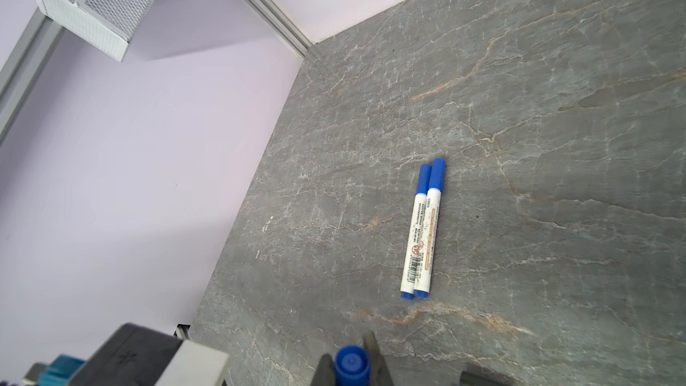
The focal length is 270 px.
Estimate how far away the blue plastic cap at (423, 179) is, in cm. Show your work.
Actual size ≈ 3.1 cm
Edge pixels: (421, 193), (426, 164)
Size in pixels = √((426 - 421)² + (193 - 164)²) = 29 px
Depth = focal length × actual size / size in pixels = 270 × 3.1 / 29 = 28.9 cm
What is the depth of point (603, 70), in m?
0.22
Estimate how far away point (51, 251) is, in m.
0.48
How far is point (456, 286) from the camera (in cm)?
24.2
